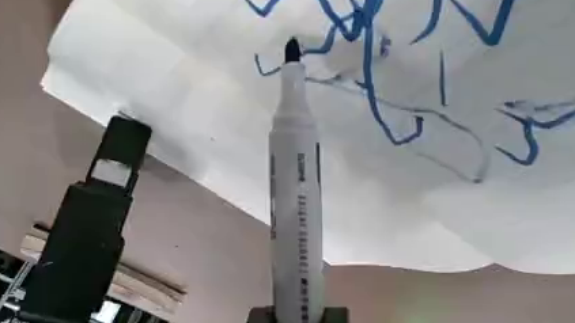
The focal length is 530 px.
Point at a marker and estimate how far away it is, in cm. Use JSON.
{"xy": [295, 175], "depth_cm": 14.0}
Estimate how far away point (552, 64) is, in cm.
13.2
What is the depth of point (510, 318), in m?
0.340
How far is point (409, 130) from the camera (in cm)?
17.9
